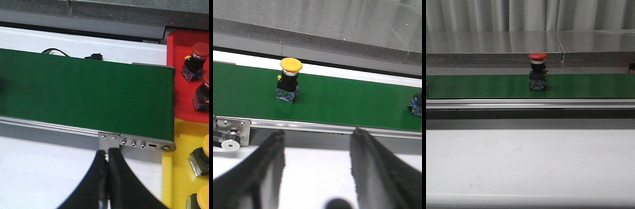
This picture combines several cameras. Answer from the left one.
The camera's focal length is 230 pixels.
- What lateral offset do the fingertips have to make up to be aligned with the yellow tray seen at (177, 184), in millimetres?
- 105mm to the right
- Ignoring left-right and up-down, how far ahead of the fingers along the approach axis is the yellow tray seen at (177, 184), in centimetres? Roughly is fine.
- around 19cm
